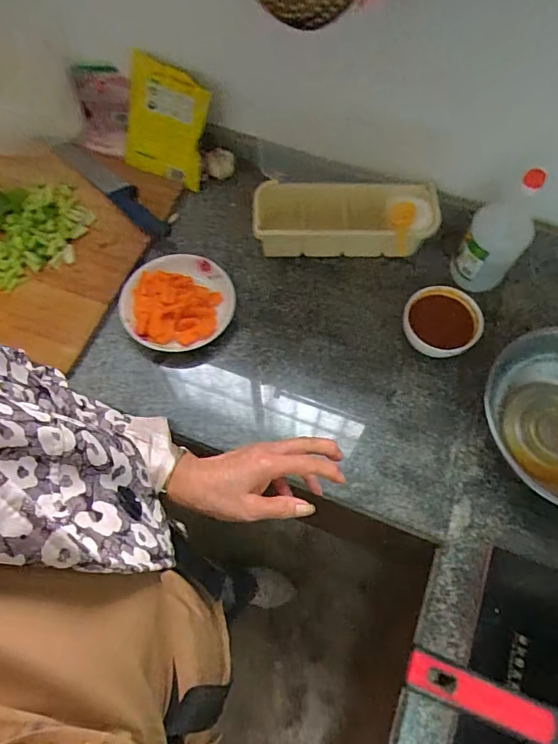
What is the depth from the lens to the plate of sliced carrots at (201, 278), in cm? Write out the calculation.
Edges: (117, 303), (236, 303)
Physical size across the view ≈ 18.7 cm
Apparent size = 236 − 117 = 119 px
Focal length ≈ 470 px
Distance from the camera = focal length × physical size ÷ apparent size = 470 × 18.7 ÷ 119 = 73.9 cm
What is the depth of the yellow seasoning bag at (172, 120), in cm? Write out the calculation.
Edges: (134, 50), (197, 191)
Physical size across the view ≈ 26.1 cm
Apparent size = √((197 − 134)² + (191 − 50)²) = 154 px
Distance from the camera = focal length × physical size ÷ apparent size = 470 × 26.1 ÷ 154 = 79.7 cm
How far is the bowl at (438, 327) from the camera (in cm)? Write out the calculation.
Edges: (402, 322), (484, 322)
Physical size across the view ≈ 12.8 cm
Apparent size = 484 − 402 = 82 px
Distance from the camera = focal length × physical size ÷ apparent size = 470 × 12.8 ÷ 82 = 73.4 cm
